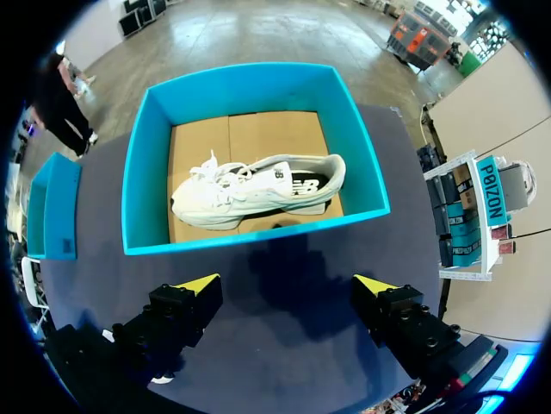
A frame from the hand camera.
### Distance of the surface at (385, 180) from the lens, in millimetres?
400

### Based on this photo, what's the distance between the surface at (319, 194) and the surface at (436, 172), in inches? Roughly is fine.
50

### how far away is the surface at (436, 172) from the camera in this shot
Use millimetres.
960

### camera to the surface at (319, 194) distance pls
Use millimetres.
264

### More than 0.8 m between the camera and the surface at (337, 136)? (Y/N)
N

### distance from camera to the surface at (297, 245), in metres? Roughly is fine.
0.34

